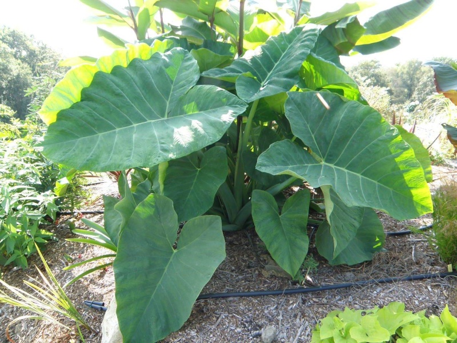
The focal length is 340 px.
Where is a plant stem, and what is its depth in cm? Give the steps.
Position in the image: (239, 156)
Opposite edges: (237, 207), (255, 100)
Size in the image = √((255 - 237)² + (207 - 100)²) = 109 px
Physical size ≈ 52.8 cm
Depth = focal length · physical size / size in the image = 340 · 52.8 / 109 = 164.7 cm
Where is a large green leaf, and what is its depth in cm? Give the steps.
Position in the image: (142, 116)
Opposite edges: (43, 144), (235, 96)
Size in the image = √((235 - 43)² + (144 - 96)²) = 198 px
Physical size ≈ 71.0 cm
Depth = focal length · physical size / size in the image = 340 · 71.0 / 198 = 121.9 cm
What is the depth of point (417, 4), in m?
1.729
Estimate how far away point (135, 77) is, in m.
1.317
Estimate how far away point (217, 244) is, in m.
1.231
